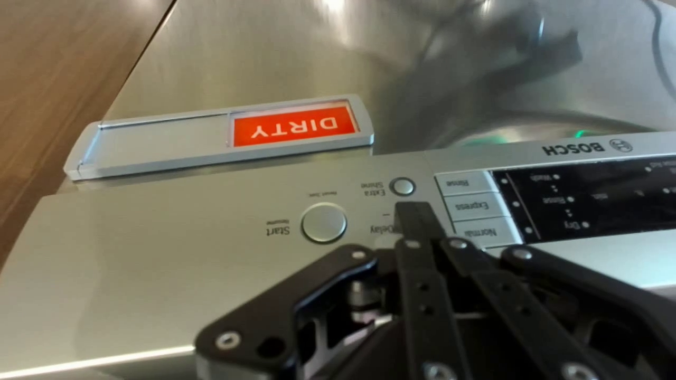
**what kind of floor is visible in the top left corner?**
brown wood-look floor

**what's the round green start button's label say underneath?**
the start button isn't green, it's silver, and its label says start with resume in smaller letters.

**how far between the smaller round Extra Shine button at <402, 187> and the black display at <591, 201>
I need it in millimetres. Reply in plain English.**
Looks like 93 millimetres.

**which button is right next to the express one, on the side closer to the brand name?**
the rinse button

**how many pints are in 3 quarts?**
6 pints

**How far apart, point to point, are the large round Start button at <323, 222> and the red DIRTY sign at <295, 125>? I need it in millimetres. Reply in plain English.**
Roughly 88 millimetres.

